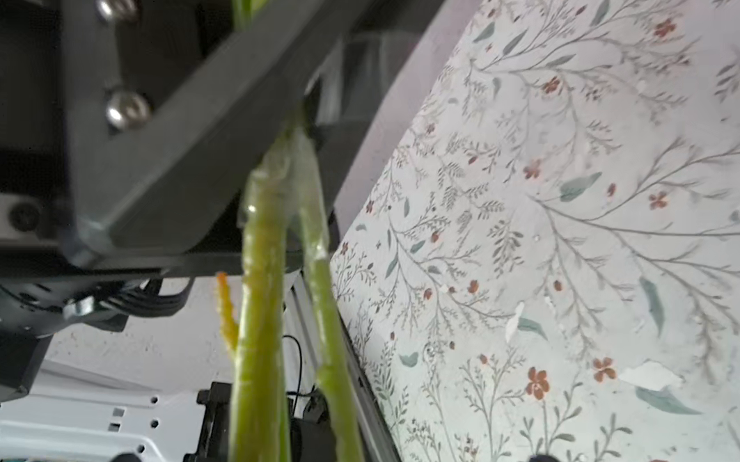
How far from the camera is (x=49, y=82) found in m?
0.08

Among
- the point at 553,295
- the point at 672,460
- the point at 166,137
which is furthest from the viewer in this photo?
the point at 553,295

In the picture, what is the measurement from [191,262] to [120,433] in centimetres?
32.3

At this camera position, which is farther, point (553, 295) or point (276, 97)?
point (553, 295)

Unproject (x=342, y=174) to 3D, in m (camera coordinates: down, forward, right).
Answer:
(-0.011, 0.095, -0.006)

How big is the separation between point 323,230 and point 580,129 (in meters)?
0.34

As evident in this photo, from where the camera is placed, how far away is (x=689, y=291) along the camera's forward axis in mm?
275

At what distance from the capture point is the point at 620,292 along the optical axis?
30.7 centimetres

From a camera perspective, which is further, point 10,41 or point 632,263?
point 632,263

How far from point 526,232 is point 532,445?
148 millimetres

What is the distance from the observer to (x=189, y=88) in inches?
2.81

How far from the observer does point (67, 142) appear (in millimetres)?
80

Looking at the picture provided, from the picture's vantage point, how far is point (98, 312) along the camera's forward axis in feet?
0.45

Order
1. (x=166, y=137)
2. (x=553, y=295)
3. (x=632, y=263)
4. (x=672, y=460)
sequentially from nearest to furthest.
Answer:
1. (x=166, y=137)
2. (x=672, y=460)
3. (x=632, y=263)
4. (x=553, y=295)

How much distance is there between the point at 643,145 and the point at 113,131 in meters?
0.34

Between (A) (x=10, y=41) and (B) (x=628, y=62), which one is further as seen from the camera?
(B) (x=628, y=62)

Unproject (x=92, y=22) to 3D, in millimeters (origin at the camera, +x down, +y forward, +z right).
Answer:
(-36, 82, -52)

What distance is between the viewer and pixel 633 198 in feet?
1.06

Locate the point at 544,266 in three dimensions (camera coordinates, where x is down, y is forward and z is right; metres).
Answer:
(0.024, 0.360, 0.128)

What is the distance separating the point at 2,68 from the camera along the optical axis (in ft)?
0.26

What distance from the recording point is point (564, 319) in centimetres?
33.1

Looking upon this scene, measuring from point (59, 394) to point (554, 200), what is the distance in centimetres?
40.9

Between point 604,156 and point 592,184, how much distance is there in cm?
2.1
